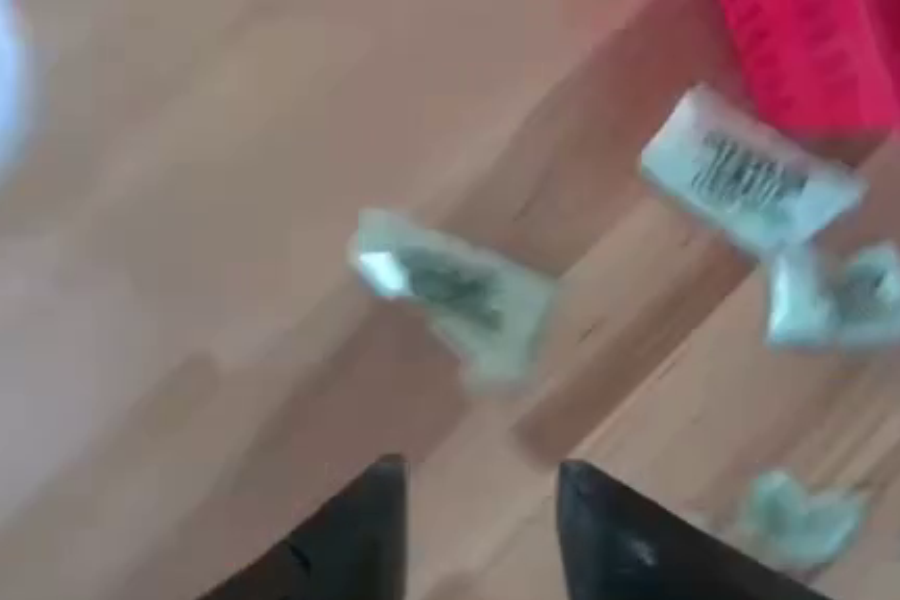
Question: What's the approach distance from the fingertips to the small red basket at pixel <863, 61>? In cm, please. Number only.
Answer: 8.4

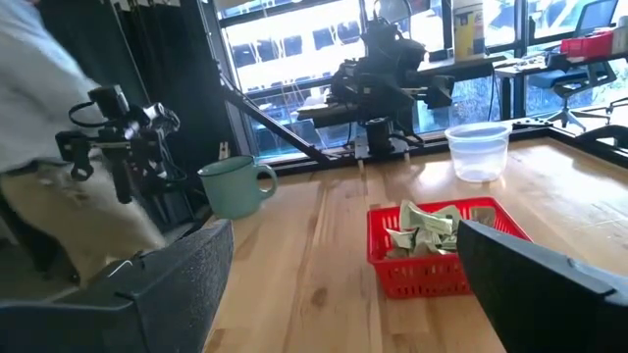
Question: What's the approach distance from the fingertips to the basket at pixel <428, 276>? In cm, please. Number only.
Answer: 16.6

